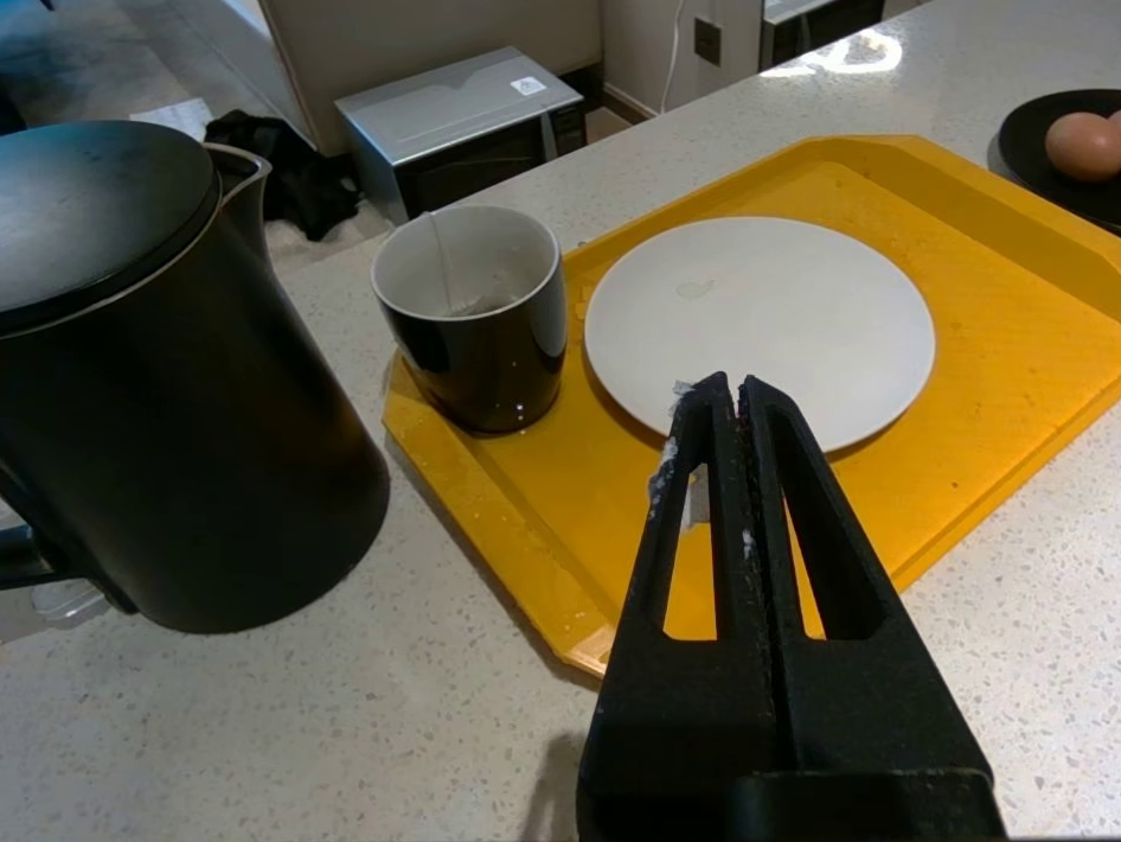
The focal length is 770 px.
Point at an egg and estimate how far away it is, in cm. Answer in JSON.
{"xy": [1086, 144], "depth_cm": 54.1}
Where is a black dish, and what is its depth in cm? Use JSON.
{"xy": [1107, 203], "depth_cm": 54.4}
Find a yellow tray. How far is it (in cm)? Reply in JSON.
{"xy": [1055, 330], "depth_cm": 47.5}
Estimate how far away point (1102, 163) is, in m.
0.541
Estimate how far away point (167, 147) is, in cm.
27.7
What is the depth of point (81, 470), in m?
0.271
